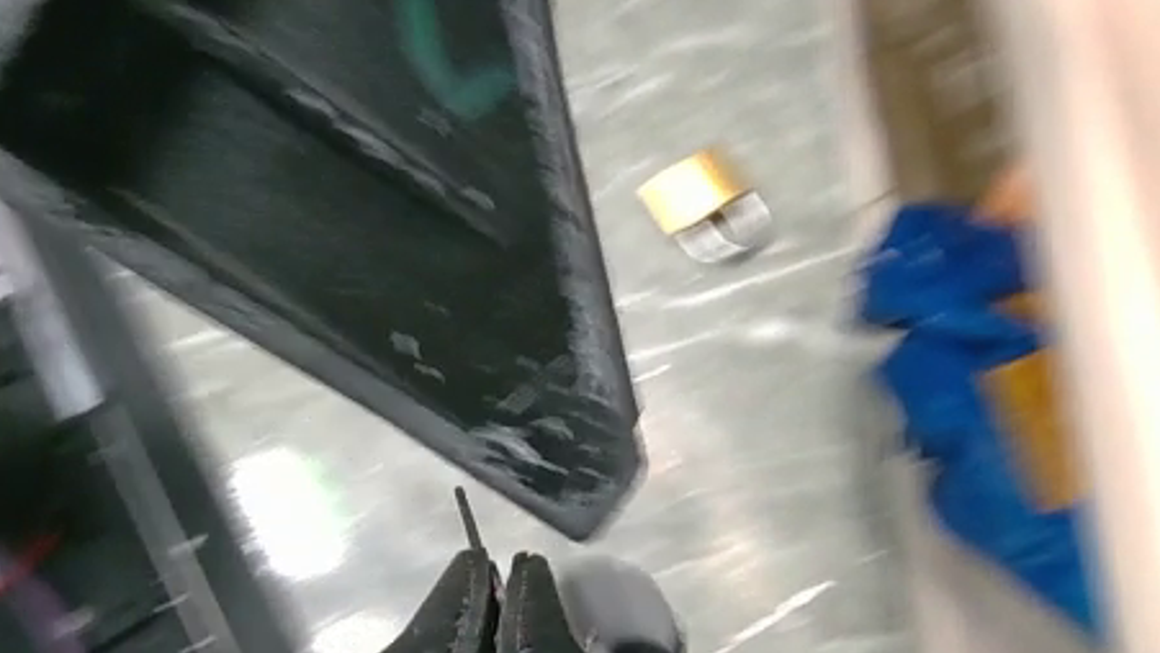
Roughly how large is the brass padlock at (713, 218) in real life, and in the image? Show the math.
Actual size ≈ 5.6 cm
Endpoints: (677, 164), (740, 258)
Apparent size = √((740 - 677)² + (258 - 164)²) = 113 px
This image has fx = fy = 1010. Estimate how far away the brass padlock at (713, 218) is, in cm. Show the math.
Distance = focal length · actual size / apparent size = 1010 · 5.6 / 113 = 50.1 cm
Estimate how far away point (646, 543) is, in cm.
45.8
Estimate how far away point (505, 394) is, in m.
0.113
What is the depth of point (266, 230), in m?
0.108
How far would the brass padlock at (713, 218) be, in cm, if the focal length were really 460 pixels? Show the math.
Distance = focal length · actual size / apparent size = 460 · 5.6 / 113 = 22.8 cm
